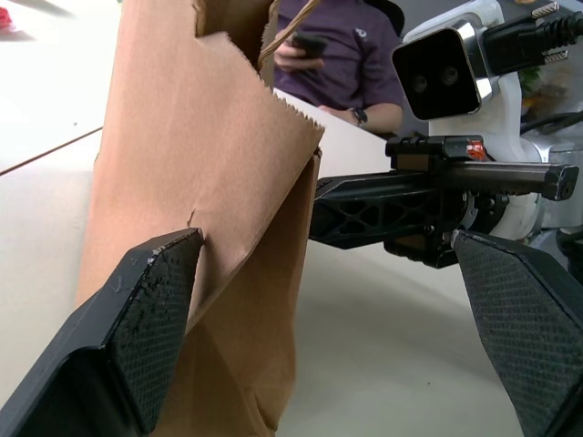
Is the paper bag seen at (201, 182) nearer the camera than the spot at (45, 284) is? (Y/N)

Y

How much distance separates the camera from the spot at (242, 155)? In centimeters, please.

Roughly 8.4 centimeters from the viewpoint.

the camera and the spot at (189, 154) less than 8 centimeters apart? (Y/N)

N

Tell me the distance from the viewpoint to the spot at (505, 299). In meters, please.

That's 0.076 meters.

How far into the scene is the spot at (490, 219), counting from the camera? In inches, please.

About 6.9 inches.

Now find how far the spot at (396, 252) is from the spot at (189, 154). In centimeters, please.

Somewhere around 12.0 centimeters.

